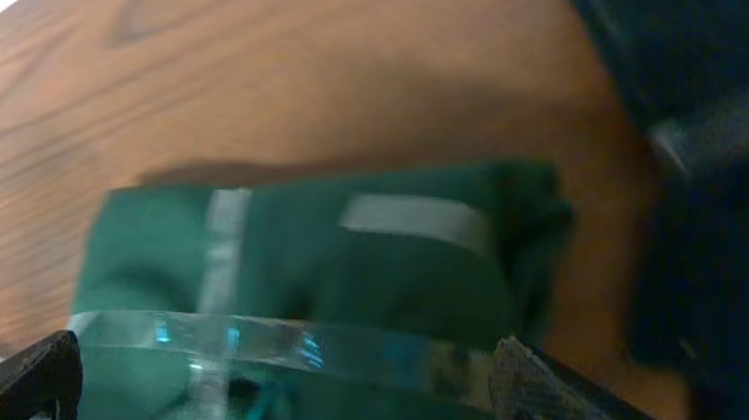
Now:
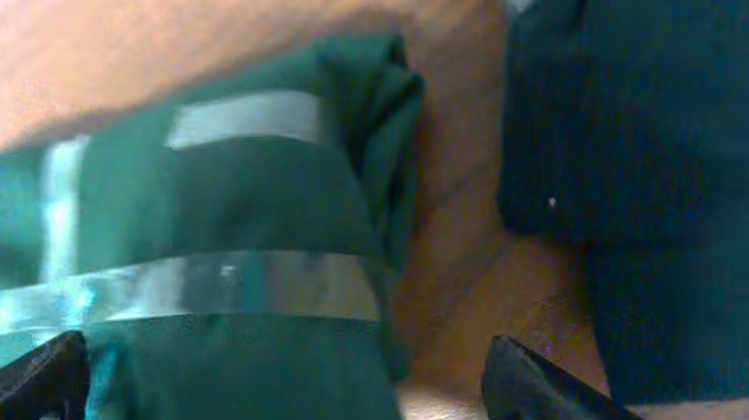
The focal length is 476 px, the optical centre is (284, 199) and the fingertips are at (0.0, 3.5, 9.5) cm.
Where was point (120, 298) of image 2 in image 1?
[280, 346]
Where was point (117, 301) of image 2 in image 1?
[277, 348]
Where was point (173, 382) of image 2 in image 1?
out of view
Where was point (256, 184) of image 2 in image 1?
[421, 278]
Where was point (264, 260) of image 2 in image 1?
[423, 345]
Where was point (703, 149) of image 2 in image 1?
out of view
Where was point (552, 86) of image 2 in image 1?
[707, 249]
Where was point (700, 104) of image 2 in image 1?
out of view
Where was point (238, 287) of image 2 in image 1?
[397, 363]
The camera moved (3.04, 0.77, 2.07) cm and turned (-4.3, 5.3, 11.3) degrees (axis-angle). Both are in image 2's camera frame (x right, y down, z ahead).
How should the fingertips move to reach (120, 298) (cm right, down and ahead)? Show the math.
Same point in image 1: (280, 346)
Lens distortion: small
Without the rotation = (280, 346) rotated by (4.3, -5.3, -11.3) degrees = (262, 310)
Parallax in x = 262 - 120 = 142 px
Pixels from centre = 262 - 284 = -22 px
Depth = (focal length × move right - pixels from centre × move ahead) / parallax = (476 × 3.04 - (-22) × 2.07) / 142 = (1447.04 - (-45.54)) / 142 = 1492.58 / 142 = 10.5 cm
Right of the camera = (x - centre x) × depth / focal length = (120 - 284) × 10.5 / 476 = -3.6 cm
Down from the camera = (y - centre y) × depth / focal length = (298 - 199) × 10.5 / 476 = 2.2 cm
Offset = (right, down, depth) - fingertips = (-3.6, 2.2, 10.5) - (0.0, 3.5, 9.5) = (-3.6, -1.3, 1.0) cm
Between the fingers? no
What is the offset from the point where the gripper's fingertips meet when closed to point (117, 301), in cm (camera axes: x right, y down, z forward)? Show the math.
Same point in image 1: (277, 348)
Lens distortion: small
Without the rotation = (277, 348) rotated by (4.3, -5.3, -11.3) degrees = (259, 313)
Parallax in x = 259 - 117 = 142 px
Pixels from centre = 259 - 284 = -25 px
Depth = (focal length × move right - pixels from centre × move ahead) / parallax = (476 × 3.04 - (-25) × 2.07) / 142 = (1447.04 - (-51.75)) / 142 = 1498.79 / 142 = 10.6 cm
Right of the camera = (x - centre x) × depth / focal length = (117 - 284) × 10.6 / 476 = -3.7 cm
Down from the camera = (y - centre y) × depth / focal length = (301 - 199) × 10.6 / 476 = 2.3 cm
Offset = (right, down, depth) - fingertips = (-3.7, 2.3, 10.6) - (0.0, 3.5, 9.5) = (-3.7, -1.2, 1.1) cm
Between the fingers? maybe
